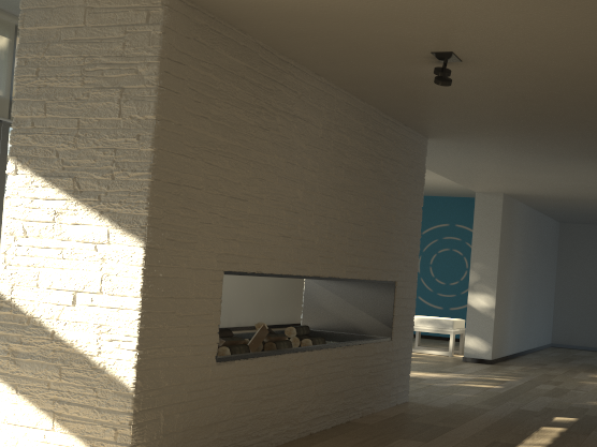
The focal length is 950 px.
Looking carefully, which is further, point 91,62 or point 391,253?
point 391,253

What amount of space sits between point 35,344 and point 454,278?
1121 cm

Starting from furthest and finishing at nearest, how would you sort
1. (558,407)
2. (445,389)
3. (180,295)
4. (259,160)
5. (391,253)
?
(445,389) > (558,407) > (391,253) > (259,160) > (180,295)

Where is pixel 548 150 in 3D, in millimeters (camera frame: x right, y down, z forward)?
(1887, -550, 7242)

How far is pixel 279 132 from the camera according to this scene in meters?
4.67

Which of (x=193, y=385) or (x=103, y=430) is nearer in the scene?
(x=103, y=430)

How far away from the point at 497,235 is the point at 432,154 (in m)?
3.13

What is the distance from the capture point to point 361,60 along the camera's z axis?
15.3 ft

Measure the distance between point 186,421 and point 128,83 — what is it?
55.6 inches

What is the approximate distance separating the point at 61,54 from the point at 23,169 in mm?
494

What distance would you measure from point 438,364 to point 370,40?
21.3 feet

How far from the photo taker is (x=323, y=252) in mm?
5293

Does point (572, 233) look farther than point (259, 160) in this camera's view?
Yes

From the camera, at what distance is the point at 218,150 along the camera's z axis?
13.5 feet

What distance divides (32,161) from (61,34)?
1.71 feet

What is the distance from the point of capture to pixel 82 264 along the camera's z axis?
12.2 ft

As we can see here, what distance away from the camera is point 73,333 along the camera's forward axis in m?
3.72

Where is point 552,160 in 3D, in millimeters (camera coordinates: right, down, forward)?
(2058, -512, 7762)

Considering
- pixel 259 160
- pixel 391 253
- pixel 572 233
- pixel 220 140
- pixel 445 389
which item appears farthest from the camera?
pixel 572 233

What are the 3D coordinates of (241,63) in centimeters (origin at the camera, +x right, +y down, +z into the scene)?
(-26, -71, 429)

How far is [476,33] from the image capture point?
402 centimetres

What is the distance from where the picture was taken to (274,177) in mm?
4645

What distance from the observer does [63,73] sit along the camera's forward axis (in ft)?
12.6
